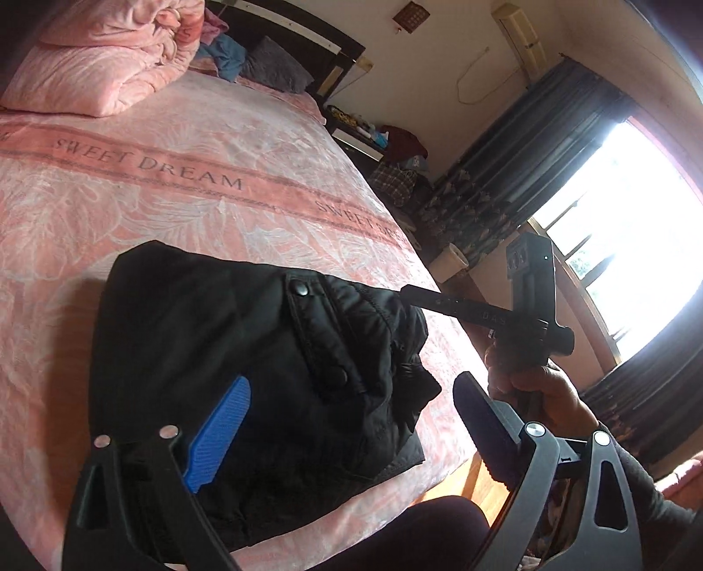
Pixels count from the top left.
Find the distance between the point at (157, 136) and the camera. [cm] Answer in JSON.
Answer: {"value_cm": 37.9}
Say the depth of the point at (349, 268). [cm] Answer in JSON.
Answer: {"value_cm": 50.7}
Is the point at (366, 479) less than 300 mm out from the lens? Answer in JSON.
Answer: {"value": true}
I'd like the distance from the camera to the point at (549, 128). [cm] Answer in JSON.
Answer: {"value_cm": 156.8}
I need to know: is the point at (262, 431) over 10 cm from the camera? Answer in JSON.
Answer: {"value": true}
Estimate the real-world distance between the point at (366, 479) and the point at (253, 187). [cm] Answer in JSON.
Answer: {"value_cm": 50.8}
